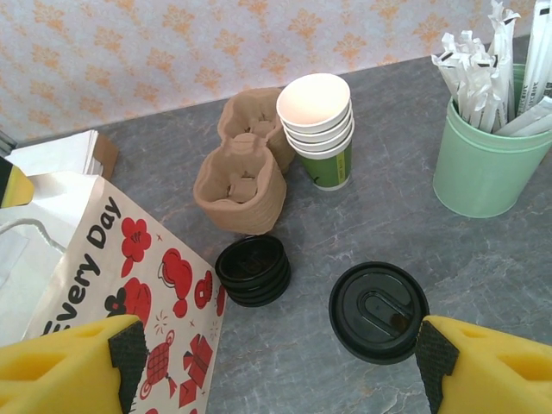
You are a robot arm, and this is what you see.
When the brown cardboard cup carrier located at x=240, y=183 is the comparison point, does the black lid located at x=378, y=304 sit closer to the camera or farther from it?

closer

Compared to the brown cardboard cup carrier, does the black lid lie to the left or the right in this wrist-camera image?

right

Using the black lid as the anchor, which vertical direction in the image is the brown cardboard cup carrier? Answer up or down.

up

